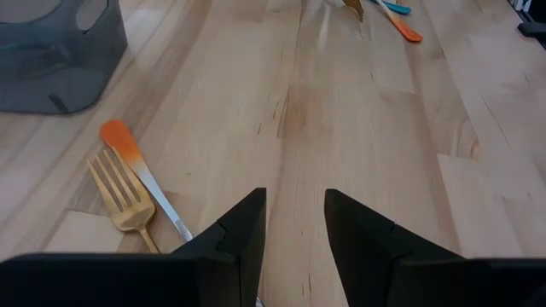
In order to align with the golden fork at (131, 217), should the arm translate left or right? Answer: It's left for the golden fork at (131, 217).
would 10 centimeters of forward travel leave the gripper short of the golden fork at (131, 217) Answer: no
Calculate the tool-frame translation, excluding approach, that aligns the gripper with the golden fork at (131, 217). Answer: It's 10.6 centimeters to the left and 4.6 centimeters down.
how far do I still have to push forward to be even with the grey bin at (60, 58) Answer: 10.9 centimeters.
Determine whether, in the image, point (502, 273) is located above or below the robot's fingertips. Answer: Point (502, 273) appears below the robot's fingertips in the image.
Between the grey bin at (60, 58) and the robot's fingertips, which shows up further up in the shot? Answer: In the shot, the grey bin at (60, 58) appears further up.
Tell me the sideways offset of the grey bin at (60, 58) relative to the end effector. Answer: From here, 16.3 centimeters to the left.
